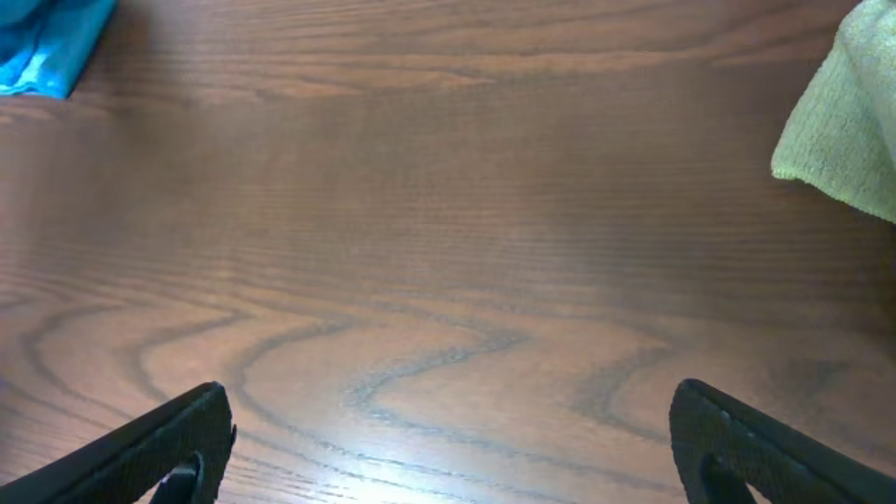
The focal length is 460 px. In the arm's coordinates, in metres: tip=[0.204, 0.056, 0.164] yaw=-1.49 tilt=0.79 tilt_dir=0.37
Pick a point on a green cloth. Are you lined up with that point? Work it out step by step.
Green cloth: at (835, 151)
Where the gripper would land if lowered vertically: (530, 409)
Offset right in the picture: about 0.168 m
Offset up in the picture: about 0.131 m
Picture right, in the arm's axes = (cos(yaw), sin(yaw)) = (cos(-1.49), sin(-1.49)) = (0.081, -0.997)
Picture up, in the arm's axes = (-sin(yaw), cos(yaw)) = (0.997, 0.081)
Move = offset right * picture right + offset up * picture up = 0.168 * (0.081, -0.997) + 0.131 * (0.997, 0.081) = (0.144, -0.157) m
Goal = tip + move = (0.204, 0.056) + (0.144, -0.157) = (0.348, -0.101) m
Distance to move = sqrt(0.144^2 + (-0.157)^2) = 0.213 m
Lined up (within 0.02 m)? 0.213 >= 0.02, so no
